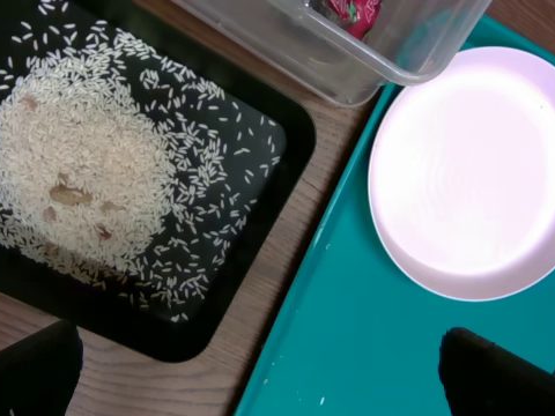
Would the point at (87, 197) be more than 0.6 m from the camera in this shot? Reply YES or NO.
NO
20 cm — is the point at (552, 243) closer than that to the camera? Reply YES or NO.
NO
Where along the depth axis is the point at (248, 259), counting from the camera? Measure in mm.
268 mm
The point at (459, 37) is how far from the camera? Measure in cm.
18 cm
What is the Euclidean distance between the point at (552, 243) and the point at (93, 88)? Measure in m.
0.36 m
